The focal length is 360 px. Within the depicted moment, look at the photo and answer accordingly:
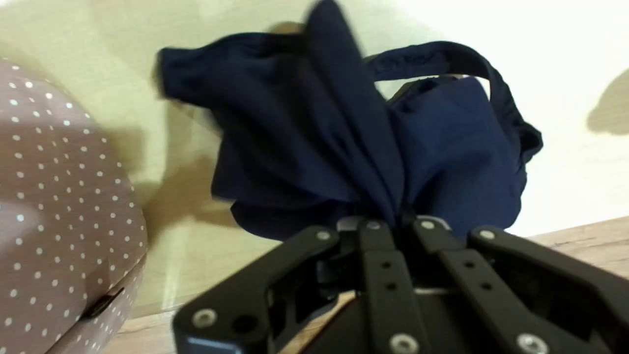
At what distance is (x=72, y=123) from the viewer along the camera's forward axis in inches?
12.63

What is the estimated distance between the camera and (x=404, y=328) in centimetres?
7.2

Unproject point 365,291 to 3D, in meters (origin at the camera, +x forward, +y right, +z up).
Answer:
(0.089, 0.012, -0.028)

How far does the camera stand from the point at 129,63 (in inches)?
13.12

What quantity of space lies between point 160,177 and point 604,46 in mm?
466

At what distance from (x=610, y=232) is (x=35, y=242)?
575 millimetres

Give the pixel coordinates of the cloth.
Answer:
(462,148)

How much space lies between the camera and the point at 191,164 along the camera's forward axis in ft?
1.218

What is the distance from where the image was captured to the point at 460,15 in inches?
13.38

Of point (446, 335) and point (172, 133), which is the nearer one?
point (446, 335)

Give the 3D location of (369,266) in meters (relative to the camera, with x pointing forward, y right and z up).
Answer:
(0.097, 0.014, -0.024)

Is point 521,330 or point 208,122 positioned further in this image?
point 208,122

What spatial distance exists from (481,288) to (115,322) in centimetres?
34.8

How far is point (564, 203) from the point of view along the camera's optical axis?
1.365 ft

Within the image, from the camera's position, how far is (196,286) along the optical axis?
0.424 m

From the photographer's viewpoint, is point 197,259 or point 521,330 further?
point 197,259

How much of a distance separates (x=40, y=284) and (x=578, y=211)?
0.524 m

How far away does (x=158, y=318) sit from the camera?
0.437 metres
